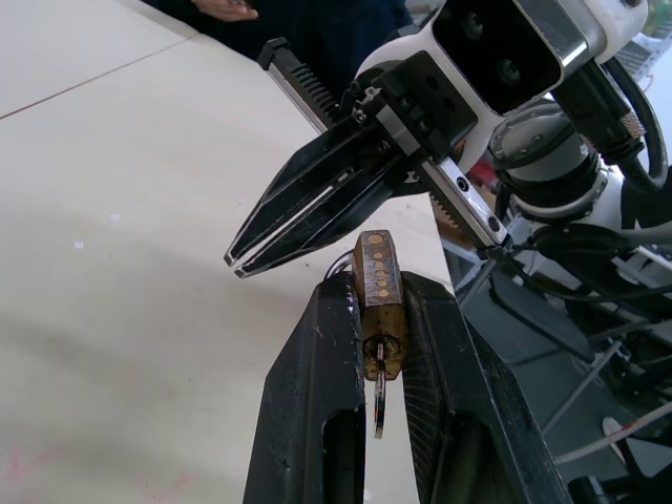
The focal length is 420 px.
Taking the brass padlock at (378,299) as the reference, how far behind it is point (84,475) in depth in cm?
6.3
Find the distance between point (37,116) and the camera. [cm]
28.5
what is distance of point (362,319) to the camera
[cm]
8.5
